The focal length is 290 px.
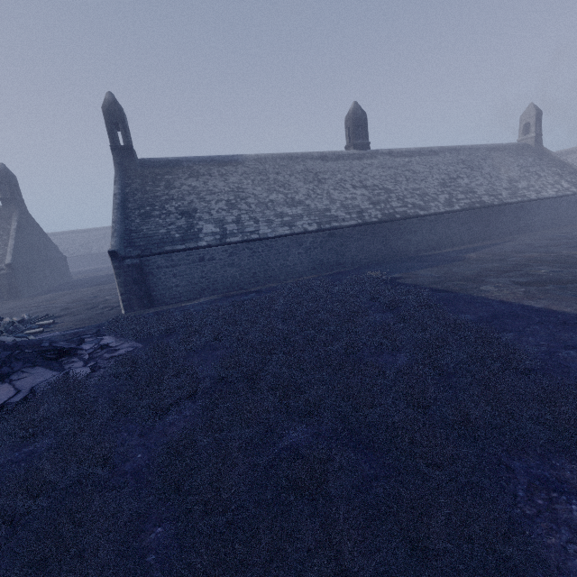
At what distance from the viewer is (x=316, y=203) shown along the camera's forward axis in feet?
65.5

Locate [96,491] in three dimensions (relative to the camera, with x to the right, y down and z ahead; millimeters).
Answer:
(-2453, 2603, 3693)

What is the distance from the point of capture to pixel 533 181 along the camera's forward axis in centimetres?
2716

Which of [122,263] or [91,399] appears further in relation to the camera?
[122,263]

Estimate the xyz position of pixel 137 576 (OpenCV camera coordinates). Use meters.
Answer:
(-1.57, 2.99, 2.99)

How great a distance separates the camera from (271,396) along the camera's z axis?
5043mm

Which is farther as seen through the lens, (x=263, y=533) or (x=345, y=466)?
(x=345, y=466)

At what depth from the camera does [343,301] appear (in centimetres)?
1025

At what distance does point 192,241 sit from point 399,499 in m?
15.4

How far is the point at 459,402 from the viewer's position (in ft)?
15.1

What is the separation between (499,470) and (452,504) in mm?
1362

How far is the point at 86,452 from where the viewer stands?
14.1 ft

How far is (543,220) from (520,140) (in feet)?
44.9

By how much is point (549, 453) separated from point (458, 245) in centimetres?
2247

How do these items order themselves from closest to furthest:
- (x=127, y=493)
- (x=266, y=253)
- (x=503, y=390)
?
1. (x=127, y=493)
2. (x=503, y=390)
3. (x=266, y=253)

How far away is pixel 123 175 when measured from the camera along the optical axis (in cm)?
1855

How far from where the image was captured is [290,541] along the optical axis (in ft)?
9.06

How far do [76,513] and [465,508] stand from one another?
4412 mm

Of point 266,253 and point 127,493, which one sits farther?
point 266,253

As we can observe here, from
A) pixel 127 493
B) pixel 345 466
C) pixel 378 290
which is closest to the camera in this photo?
pixel 345 466

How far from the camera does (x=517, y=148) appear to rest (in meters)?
31.6

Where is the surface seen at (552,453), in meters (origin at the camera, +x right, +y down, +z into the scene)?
(3.46, 2.16, 3.79)

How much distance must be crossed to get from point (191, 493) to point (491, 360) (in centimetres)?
569
